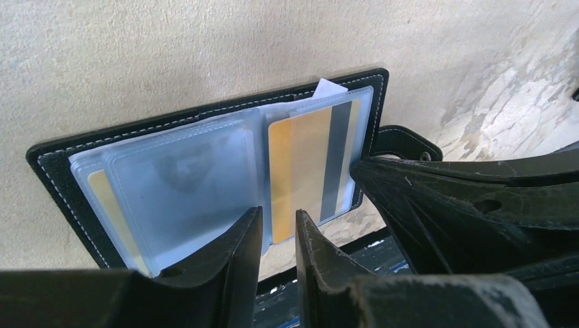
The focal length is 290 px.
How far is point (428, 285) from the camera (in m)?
0.032
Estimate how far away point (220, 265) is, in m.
0.077
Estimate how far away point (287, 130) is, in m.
0.138
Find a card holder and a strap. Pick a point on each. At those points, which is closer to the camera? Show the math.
Card holder: pixel (47, 156), depth ≈ 9.8 cm
Strap: pixel (401, 143), depth ≈ 18.4 cm
Depths: 9.8 < 18.4
Answer: card holder
